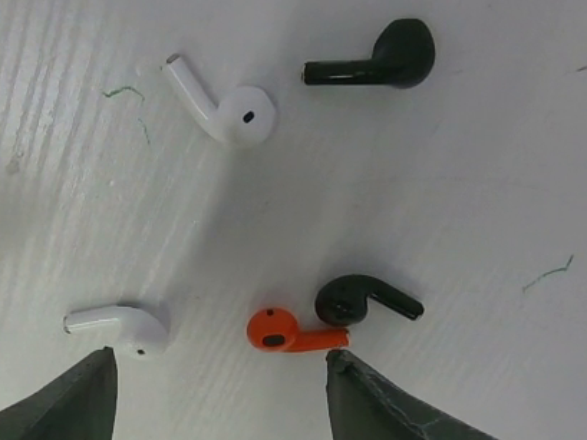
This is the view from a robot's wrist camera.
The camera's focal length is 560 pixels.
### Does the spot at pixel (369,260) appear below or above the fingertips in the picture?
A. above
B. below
A. above

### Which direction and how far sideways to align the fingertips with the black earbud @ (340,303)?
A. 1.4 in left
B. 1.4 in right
B. 1.4 in right

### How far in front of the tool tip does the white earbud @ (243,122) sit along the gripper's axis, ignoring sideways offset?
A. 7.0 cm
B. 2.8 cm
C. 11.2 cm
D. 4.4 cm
D. 4.4 cm

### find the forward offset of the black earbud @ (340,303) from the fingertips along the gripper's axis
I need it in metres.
0.021 m

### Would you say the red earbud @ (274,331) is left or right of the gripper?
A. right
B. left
A. right

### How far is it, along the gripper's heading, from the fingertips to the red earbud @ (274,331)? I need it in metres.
0.015 m

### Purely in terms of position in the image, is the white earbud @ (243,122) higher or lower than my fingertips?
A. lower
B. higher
B. higher

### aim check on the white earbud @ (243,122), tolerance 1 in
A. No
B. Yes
A. No

